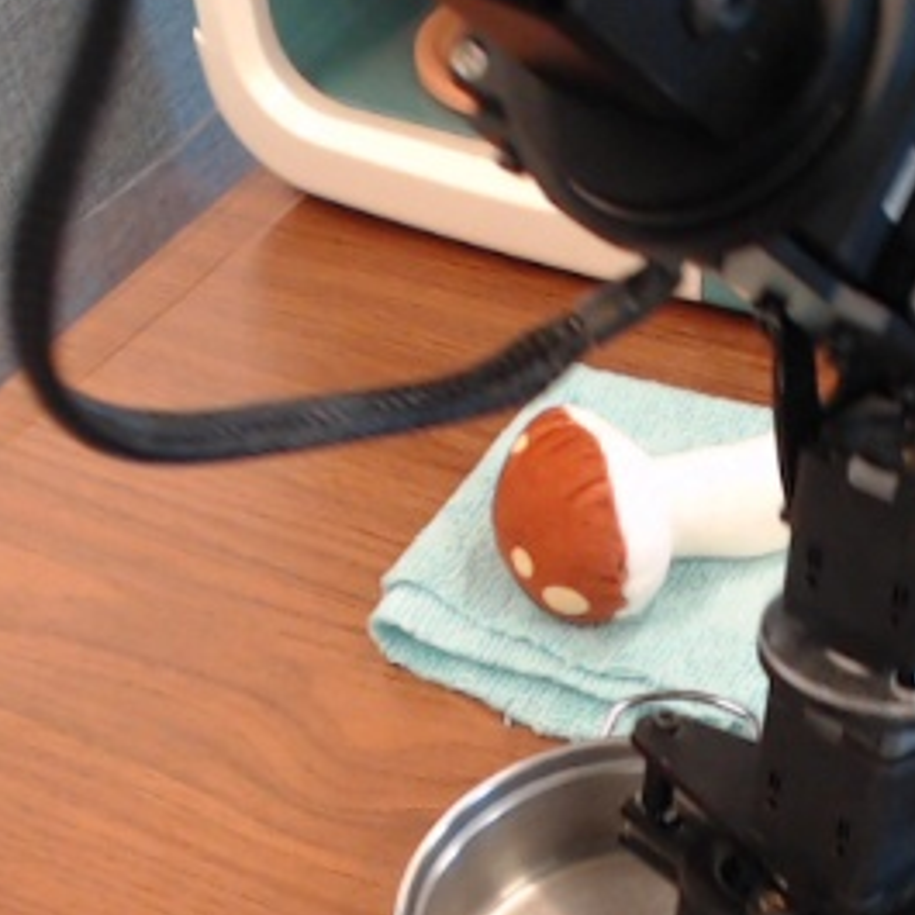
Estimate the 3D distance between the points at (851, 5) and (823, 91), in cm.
0.9
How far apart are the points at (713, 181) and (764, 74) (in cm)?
1.3
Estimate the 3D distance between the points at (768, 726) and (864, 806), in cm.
2.3
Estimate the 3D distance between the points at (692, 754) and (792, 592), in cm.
6.0
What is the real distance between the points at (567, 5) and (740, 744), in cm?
20.5
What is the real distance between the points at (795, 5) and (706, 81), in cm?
1.2
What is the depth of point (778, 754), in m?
0.347
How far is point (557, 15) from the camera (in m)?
0.189
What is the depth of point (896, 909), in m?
0.350
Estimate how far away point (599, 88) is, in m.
0.215
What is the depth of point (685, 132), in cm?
21.5
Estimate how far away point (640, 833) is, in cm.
39.7
